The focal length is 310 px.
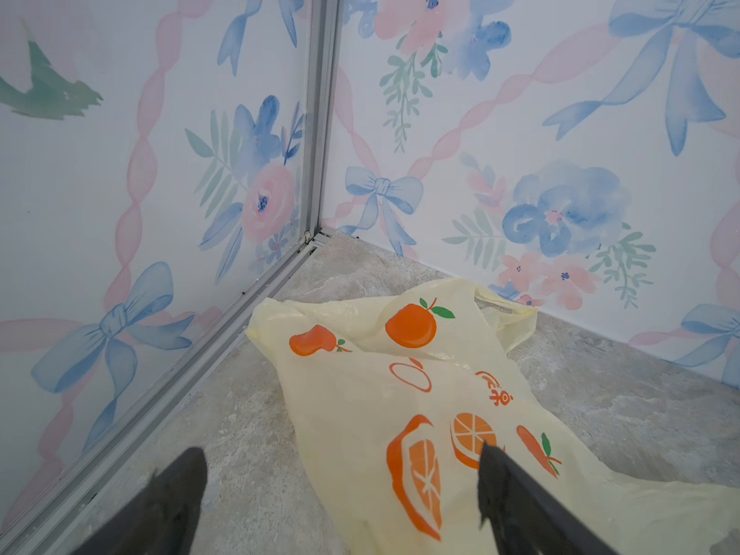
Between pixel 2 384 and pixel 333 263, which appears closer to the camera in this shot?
pixel 2 384

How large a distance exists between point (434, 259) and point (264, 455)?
0.418 m

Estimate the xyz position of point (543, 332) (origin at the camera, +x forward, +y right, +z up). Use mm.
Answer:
(500, 263, -80)

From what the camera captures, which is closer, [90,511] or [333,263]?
[90,511]

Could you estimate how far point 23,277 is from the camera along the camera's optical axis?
0.195m

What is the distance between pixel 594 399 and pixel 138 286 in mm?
555

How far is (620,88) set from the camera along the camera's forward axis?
1.307 feet

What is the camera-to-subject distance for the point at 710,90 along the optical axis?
378 mm

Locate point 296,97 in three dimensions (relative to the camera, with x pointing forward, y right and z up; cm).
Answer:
(44.7, -10.9, 24.5)

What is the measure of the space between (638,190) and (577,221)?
0.072m

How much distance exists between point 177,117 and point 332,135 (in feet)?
0.965

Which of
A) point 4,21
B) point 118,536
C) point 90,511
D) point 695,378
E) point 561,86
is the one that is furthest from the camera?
point 695,378

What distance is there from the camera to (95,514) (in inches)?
9.35

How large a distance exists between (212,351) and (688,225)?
0.639 meters

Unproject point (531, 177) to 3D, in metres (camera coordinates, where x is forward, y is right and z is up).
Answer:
(0.476, 0.232, 0.135)

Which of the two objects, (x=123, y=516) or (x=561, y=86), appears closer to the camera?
(x=123, y=516)

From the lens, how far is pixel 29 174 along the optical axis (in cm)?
18.0

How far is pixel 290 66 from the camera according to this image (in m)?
0.411

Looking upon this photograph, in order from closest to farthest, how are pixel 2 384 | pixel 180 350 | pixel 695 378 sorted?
pixel 2 384 < pixel 180 350 < pixel 695 378

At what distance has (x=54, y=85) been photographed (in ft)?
0.587

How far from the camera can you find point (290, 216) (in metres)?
0.549

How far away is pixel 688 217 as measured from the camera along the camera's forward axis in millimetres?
440

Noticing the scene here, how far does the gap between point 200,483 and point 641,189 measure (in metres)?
0.562
